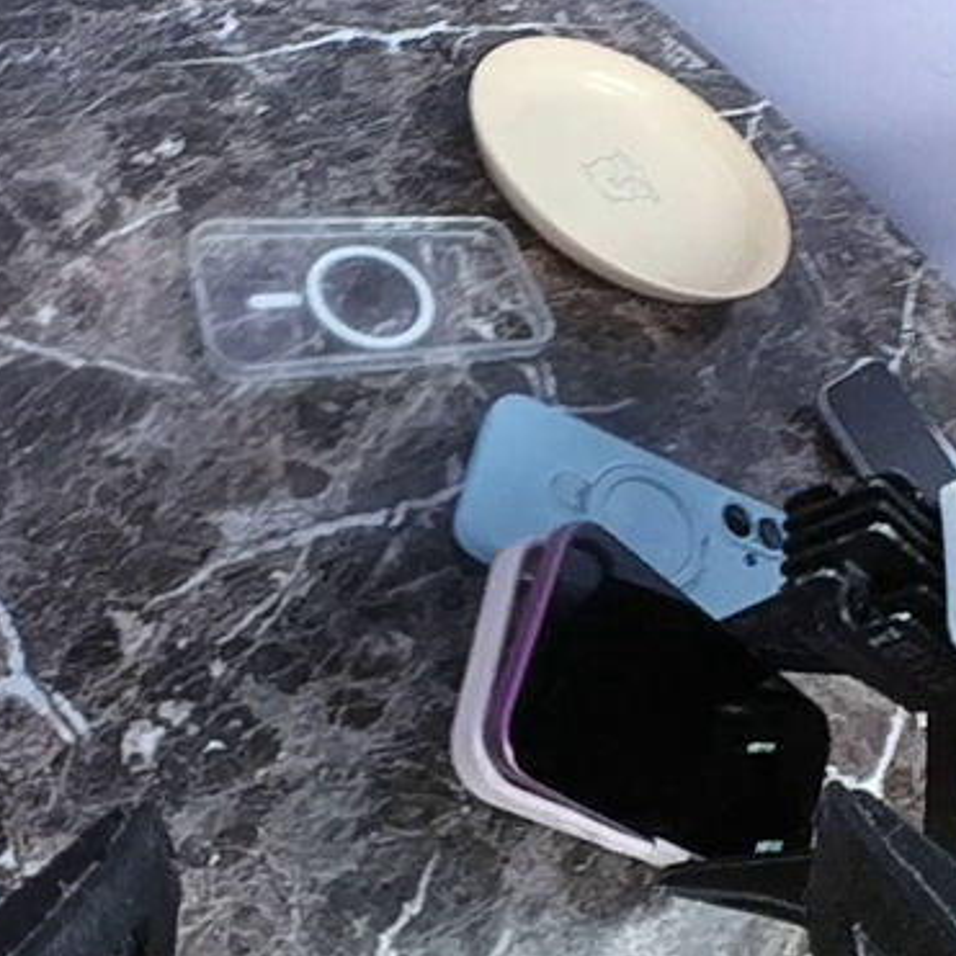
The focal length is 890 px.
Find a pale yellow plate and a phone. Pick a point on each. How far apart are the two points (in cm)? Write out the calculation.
Pale yellow plate: pixel (611, 158), depth ≈ 49.1 cm
Phone: pixel (542, 472), depth ≈ 34.1 cm
Offset in the image plane ≈ 17.2 cm
Depth offset = 49.1 − 34.1 = 15.0 cm
Distance = √(offset in the image plane² + depth offset²) = √(17.2² + 15.0²) = 22.8 cm
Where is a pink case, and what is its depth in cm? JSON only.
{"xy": [470, 745], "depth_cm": 20.3}
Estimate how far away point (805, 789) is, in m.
0.24
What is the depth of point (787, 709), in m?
0.25
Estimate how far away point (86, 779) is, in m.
0.23
